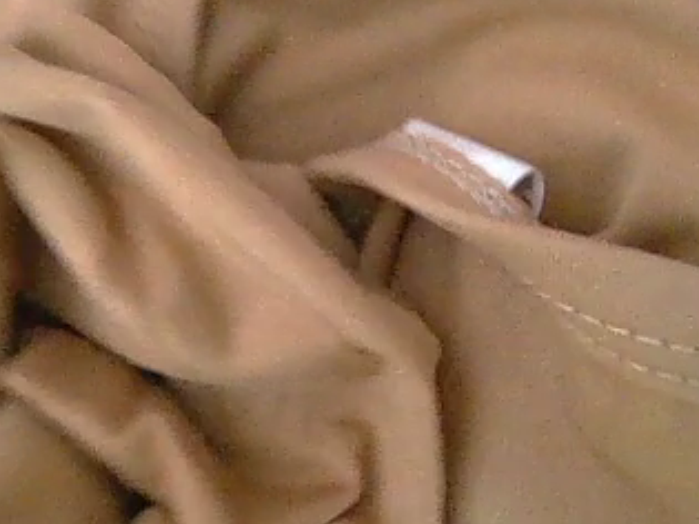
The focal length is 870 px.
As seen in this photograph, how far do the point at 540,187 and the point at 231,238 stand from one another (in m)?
0.04

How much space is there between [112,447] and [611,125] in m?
0.07

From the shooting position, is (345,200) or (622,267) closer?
(622,267)

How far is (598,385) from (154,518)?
64mm

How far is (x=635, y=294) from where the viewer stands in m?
0.09

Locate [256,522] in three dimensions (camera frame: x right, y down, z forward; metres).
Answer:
(-0.013, 0.036, 0.117)

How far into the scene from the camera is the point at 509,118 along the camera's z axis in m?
0.12

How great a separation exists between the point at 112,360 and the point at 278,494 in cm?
3.0

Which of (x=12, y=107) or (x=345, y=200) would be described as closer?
(x=12, y=107)

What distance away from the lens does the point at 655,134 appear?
9.8 centimetres

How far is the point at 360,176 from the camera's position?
0.358ft

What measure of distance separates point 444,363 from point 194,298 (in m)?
0.04

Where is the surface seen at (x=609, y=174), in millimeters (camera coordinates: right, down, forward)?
(30, -10, 102)

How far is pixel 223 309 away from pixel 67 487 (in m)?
0.04

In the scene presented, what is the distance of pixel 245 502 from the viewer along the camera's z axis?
0.392 feet

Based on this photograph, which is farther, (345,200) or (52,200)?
(345,200)

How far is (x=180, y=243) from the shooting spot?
0.361ft

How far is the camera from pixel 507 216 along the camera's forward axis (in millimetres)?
99

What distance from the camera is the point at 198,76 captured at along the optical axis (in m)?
0.15

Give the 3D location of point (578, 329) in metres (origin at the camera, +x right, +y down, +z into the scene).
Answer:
(0.025, 0.007, 0.095)

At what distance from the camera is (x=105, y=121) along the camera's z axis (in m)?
0.10
